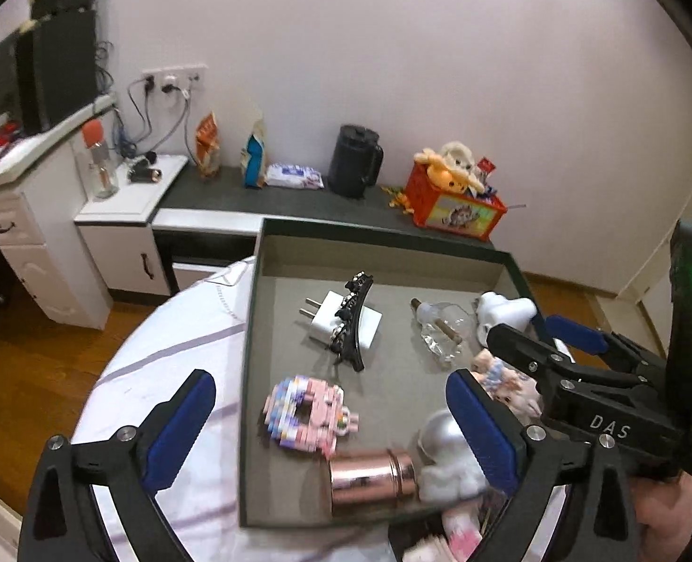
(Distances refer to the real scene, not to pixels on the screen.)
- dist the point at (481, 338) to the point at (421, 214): 75.2 centimeters
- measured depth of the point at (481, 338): 27.4 centimeters
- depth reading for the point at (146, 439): 5.9 centimeters
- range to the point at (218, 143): 84.9 centimeters
